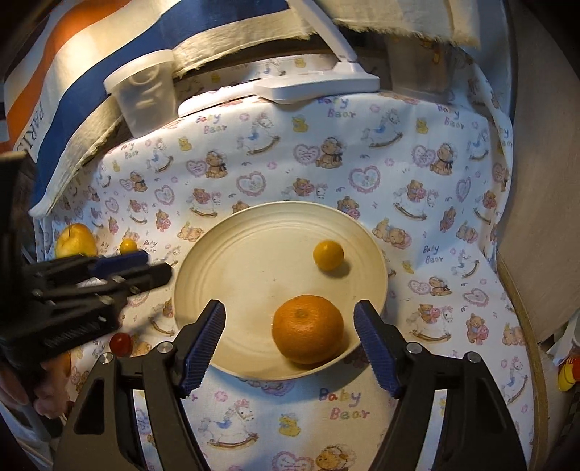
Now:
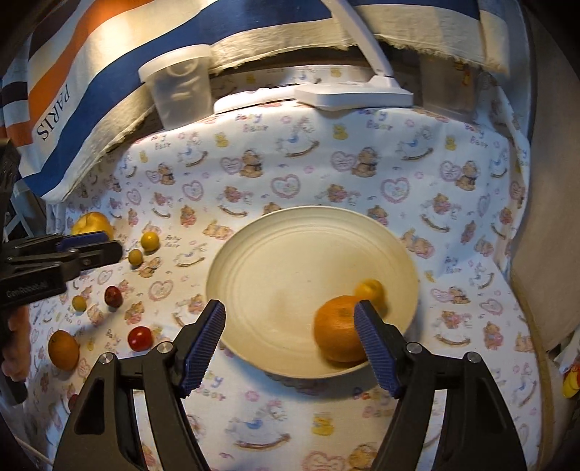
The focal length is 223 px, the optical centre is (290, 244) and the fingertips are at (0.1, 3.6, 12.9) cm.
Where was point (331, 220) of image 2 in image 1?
[299, 215]
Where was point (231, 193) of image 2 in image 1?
[200, 195]
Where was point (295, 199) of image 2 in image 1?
[262, 196]
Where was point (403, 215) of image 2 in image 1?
[375, 204]
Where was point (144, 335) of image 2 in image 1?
[124, 341]
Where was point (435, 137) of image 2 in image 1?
[404, 121]
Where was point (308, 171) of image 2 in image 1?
[272, 167]
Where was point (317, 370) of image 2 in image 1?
[283, 371]
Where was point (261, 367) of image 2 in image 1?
[229, 368]
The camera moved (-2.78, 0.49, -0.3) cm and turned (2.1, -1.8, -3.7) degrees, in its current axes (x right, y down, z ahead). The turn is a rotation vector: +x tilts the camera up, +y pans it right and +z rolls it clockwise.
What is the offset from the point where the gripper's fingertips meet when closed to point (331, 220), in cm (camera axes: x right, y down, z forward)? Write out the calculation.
In image 1: (299, 215)
Lens distortion: small
Without the rotation = (299, 215) rotated by (-2.1, 1.8, 3.7) degrees = (308, 224)
Parallax in x = 308 - 331 = -23 px
Pixels from centre = 308 - 290 = 18 px
Depth = (focal length * move right - pixels from centre * move ahead) / parallax = (223 * (-2.78) - 18 * (-0.3)) / (-23) = (-619.94 - (-5.4)) / (-23) = -614.54 / (-23) = 26.7 cm
Right of the camera = (x - centre x) * depth / focal length = (331 - 290) * 26.7 / 223 = 4.9 cm
Down from the camera = (y - centre y) * depth / focal length = (220 - 244) * 26.7 / 223 = -2.9 cm
Offset = (right, down, depth) - fingertips = (4.9, -2.9, 26.7) - (0.1, 3.6, 12.9) = (4.8, -6.5, 13.8) cm
Is that point where the fingertips would close? no
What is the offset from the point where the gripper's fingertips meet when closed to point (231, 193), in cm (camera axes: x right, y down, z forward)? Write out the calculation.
In image 1: (200, 195)
Lens distortion: too large to triangulate
Depth ~ 27.6 cm
Right of the camera ~ -7.5 cm
Down from the camera ~ -6.6 cm
Offset = (right, down, depth) - fingertips = (-7.5, -6.6, 27.6) - (0.1, 3.6, 12.9) = (-7.6, -10.2, 14.7) cm
Is that point where the fingertips would close? no
